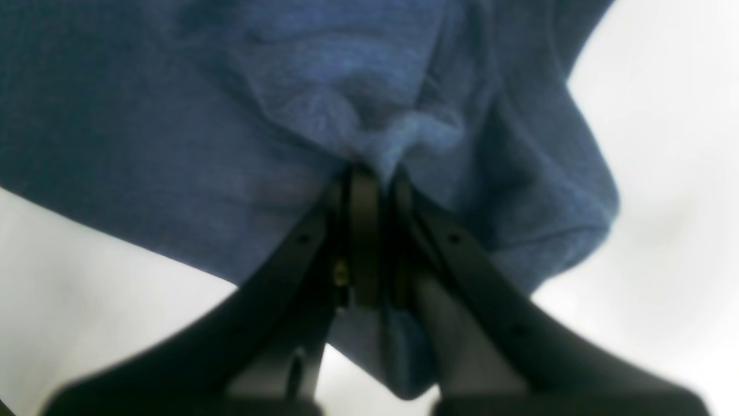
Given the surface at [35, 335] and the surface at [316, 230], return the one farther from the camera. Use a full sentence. Of the surface at [35, 335] and the surface at [316, 230], the one farther from the camera is the surface at [35, 335].
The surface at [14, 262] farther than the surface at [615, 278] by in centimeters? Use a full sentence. The depth gap between the surface at [615, 278] and the farther surface at [14, 262] is 4.2 cm.
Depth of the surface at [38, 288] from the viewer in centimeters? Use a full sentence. The surface at [38, 288] lies at roughly 19.5 cm from the camera.
